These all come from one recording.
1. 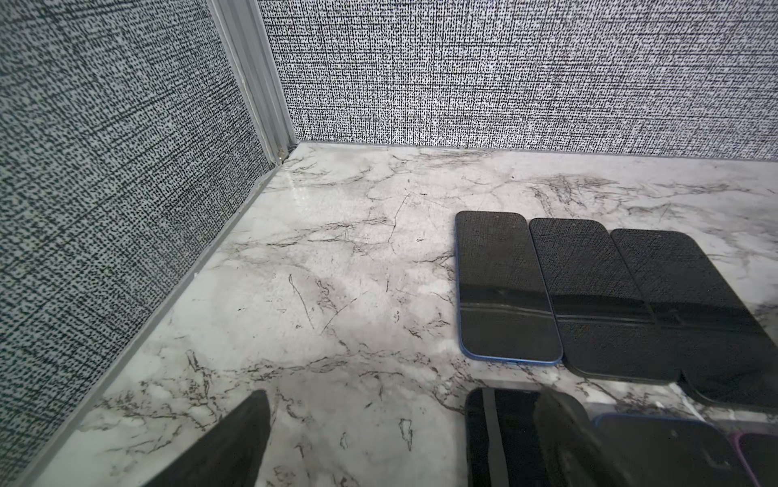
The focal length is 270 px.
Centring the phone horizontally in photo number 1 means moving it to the left.
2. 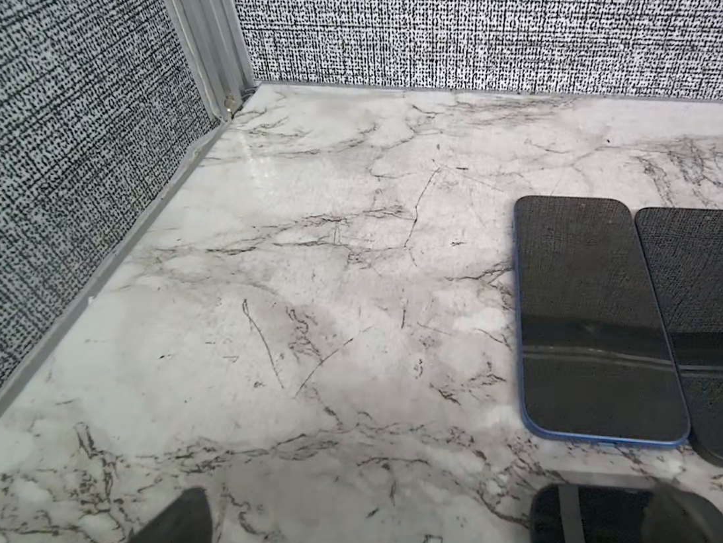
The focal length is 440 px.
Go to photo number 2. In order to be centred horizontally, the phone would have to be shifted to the left.
